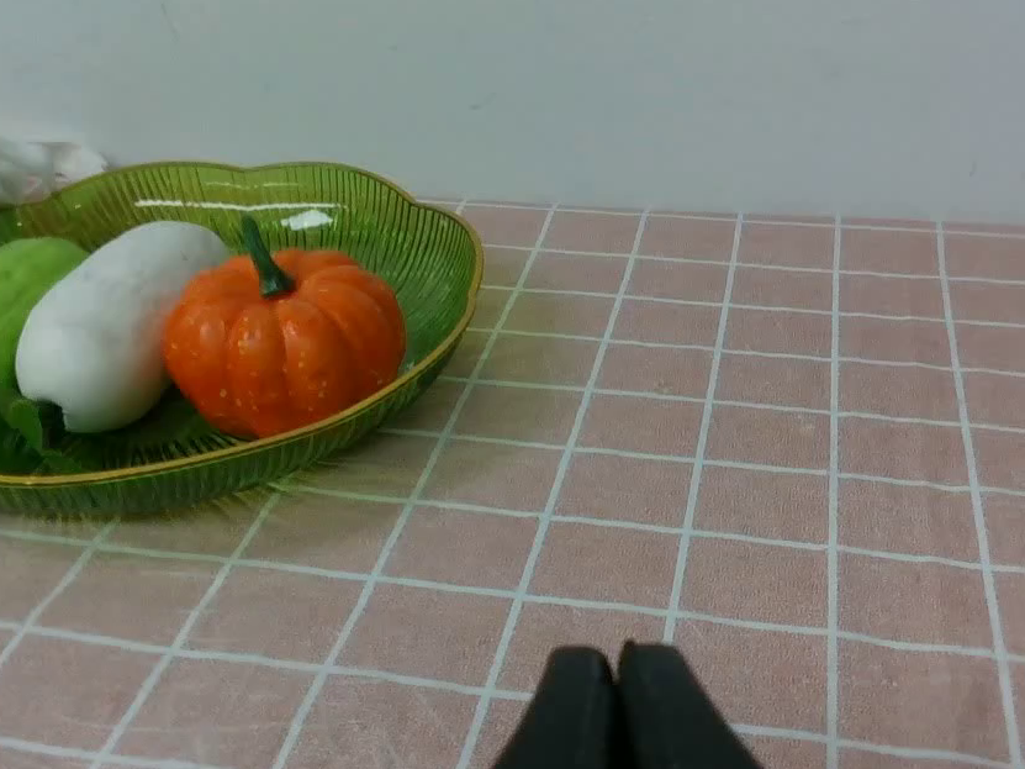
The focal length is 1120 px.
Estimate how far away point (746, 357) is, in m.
0.46
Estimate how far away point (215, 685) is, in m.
0.33
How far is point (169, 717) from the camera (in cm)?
31.6
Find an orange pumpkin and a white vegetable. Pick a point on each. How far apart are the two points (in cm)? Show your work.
Orange pumpkin: pixel (284, 324), depth ≈ 38.3 cm
White vegetable: pixel (91, 367), depth ≈ 39.3 cm
Offset across the image ≈ 7.1 cm
Depth offset = 39.3 - 38.3 = 1.0 cm
Straight-line distance = sqrt(offset across the image^2 + depth offset^2) = sqrt(7.1^2 + 1.0^2) = 7.2 cm
